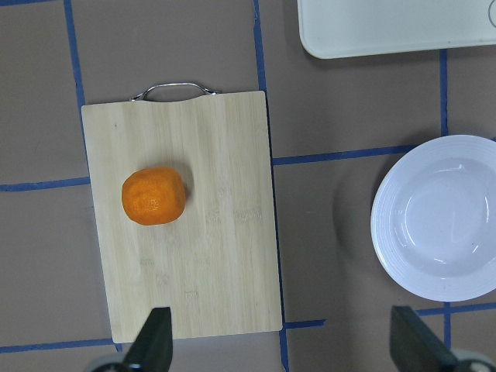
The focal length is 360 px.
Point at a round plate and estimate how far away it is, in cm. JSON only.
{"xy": [432, 221], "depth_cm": 50.2}
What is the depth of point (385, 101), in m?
0.48
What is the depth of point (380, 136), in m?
0.49
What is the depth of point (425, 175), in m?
0.48
